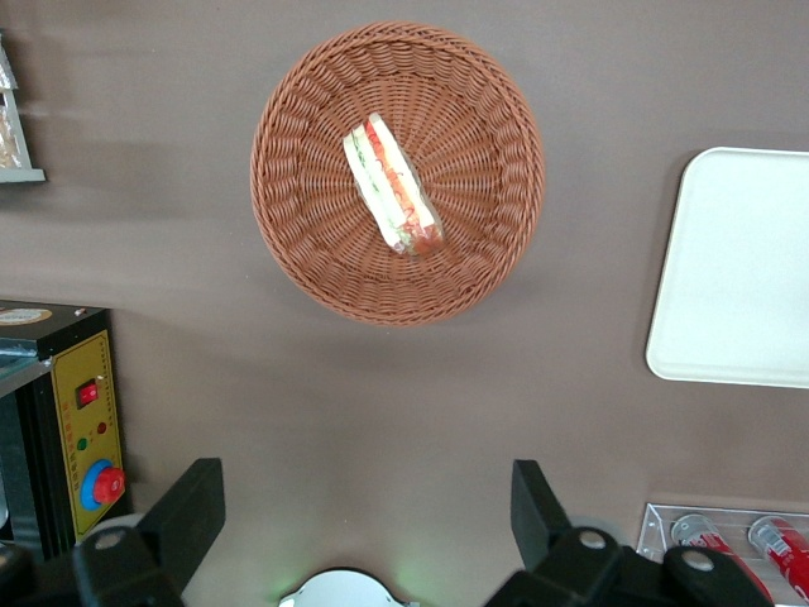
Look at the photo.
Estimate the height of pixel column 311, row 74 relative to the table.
approximately 4.7 centimetres

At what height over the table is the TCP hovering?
approximately 41.6 centimetres

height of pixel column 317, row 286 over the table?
approximately 4.7 centimetres

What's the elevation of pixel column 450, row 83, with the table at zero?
approximately 1.9 centimetres

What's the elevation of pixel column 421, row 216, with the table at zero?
approximately 10.6 centimetres

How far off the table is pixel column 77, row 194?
approximately 0.0 centimetres

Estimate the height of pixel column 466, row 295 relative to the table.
approximately 5.6 centimetres

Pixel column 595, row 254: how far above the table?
approximately 0.0 centimetres

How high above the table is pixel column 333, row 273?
approximately 2.3 centimetres

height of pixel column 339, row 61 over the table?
approximately 4.1 centimetres

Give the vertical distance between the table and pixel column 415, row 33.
approximately 5.7 centimetres

